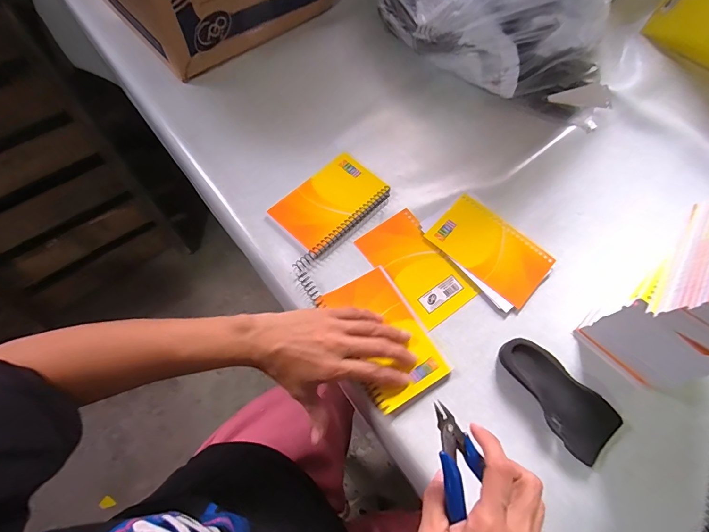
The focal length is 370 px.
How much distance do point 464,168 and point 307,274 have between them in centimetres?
24.6

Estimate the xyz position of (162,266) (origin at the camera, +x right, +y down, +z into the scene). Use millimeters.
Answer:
(-646, 1, 1218)

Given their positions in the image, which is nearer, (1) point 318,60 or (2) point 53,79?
(1) point 318,60

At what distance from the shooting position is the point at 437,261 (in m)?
0.413

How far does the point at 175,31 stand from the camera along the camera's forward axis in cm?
46.4

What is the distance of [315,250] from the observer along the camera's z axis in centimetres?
40.6

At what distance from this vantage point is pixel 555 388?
1.135 feet

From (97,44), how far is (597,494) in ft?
2.715

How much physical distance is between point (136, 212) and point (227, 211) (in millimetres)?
874

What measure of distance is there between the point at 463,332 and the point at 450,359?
0.033m

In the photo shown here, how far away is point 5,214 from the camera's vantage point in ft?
2.949

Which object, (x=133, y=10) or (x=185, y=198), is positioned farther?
(x=185, y=198)

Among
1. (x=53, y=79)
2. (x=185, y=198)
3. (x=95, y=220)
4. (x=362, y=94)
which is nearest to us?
(x=362, y=94)

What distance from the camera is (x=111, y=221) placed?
1.079 m

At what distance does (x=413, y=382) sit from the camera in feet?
1.142

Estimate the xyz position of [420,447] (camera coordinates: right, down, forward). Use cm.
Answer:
(5.8, 16.1, 32.3)

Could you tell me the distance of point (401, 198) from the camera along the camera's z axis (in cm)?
44.9

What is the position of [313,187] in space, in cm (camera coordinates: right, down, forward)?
(-4.9, -9.5, 43.9)

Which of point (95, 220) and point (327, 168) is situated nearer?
point (327, 168)

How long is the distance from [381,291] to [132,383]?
24.4 centimetres

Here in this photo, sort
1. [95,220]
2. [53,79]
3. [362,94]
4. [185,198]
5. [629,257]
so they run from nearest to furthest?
1. [629,257]
2. [362,94]
3. [53,79]
4. [95,220]
5. [185,198]

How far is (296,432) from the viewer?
46.8 centimetres

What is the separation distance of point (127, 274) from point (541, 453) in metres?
1.259
